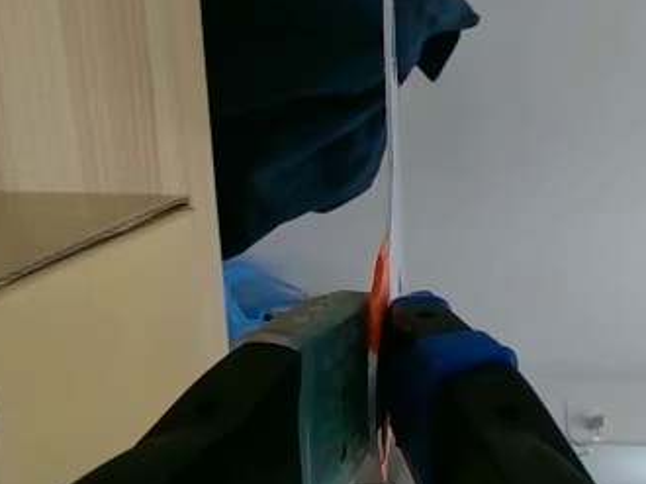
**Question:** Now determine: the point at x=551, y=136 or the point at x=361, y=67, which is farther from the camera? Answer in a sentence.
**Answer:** Checking the point at x=551, y=136 against the point at x=361, y=67, the farther from the camera turns out to be the point at x=551, y=136.

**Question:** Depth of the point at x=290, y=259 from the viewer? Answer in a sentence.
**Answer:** The distance between the lens and the point at x=290, y=259 is 1.93 m.

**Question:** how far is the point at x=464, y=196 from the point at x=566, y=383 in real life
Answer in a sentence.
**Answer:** The point at x=566, y=383 and the point at x=464, y=196 are 1.02 m apart.

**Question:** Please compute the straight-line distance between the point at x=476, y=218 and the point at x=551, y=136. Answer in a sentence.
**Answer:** From the point at x=476, y=218 to the point at x=551, y=136 it is 0.33 m.

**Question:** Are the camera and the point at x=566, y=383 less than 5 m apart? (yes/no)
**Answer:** yes

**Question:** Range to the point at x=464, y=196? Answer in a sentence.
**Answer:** The range from the camera to the point at x=464, y=196 is 1.59 m.

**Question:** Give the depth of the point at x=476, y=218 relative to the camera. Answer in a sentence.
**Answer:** The picture puts the point at x=476, y=218 at a depth of 1.64 m.

